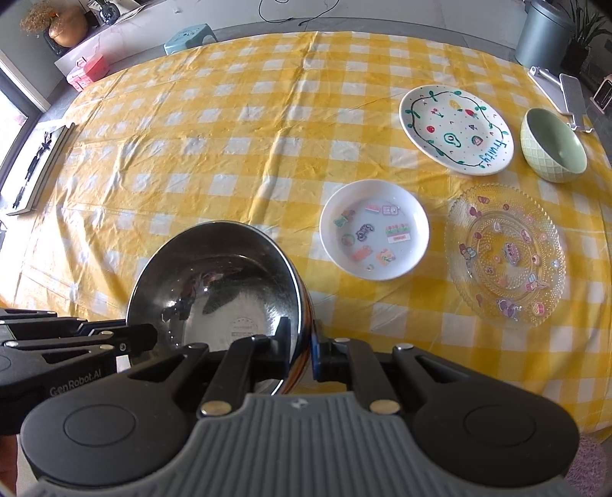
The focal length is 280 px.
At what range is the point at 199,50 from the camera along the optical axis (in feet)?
1.38

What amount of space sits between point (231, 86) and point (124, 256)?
277mm

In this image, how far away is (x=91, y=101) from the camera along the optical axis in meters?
0.45

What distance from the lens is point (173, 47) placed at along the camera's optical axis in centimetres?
94.9

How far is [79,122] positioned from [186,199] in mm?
442

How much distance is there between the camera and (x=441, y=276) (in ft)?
0.76

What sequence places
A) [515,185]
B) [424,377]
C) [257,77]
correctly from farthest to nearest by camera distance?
[257,77], [515,185], [424,377]

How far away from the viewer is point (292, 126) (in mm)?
310

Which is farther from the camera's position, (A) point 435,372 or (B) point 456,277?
(B) point 456,277

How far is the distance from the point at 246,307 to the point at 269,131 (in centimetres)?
22.7

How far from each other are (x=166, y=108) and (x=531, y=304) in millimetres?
536

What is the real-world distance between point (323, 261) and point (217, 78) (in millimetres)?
342

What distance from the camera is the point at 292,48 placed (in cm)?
37.2

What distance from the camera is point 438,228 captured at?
0.807ft

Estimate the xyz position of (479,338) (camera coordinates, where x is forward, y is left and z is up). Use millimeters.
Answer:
(209, -155, -71)

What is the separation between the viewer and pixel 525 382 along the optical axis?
0.18 meters

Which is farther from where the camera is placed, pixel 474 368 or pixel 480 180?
pixel 480 180

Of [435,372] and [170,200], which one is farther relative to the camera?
[170,200]

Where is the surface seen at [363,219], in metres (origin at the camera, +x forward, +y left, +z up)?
(0.256, -0.057, 0.035)

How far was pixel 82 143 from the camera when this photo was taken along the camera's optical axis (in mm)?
393

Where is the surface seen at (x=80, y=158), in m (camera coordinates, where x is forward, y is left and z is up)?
(0.378, 0.397, 0.177)

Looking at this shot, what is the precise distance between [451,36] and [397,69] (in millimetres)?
1154

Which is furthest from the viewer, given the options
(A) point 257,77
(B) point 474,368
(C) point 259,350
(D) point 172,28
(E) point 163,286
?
(D) point 172,28
